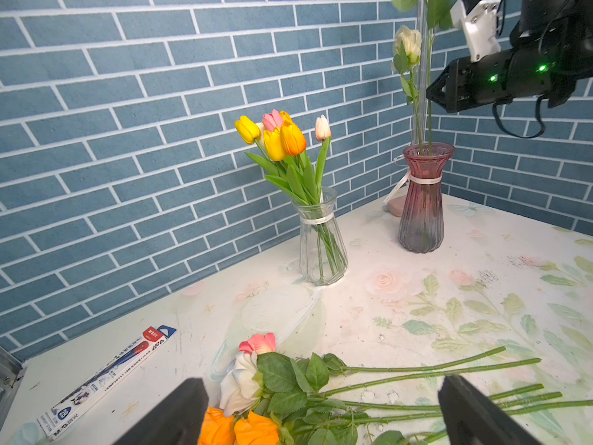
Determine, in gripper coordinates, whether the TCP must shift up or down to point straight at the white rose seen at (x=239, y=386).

down

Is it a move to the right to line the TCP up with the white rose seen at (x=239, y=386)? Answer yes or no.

no

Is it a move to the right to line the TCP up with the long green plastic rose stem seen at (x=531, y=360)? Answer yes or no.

yes

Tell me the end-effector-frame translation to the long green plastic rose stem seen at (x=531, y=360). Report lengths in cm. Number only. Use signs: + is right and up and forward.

(30.5, -22.3, 18.5)

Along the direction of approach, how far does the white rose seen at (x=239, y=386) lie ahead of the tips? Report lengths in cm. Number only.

14.3

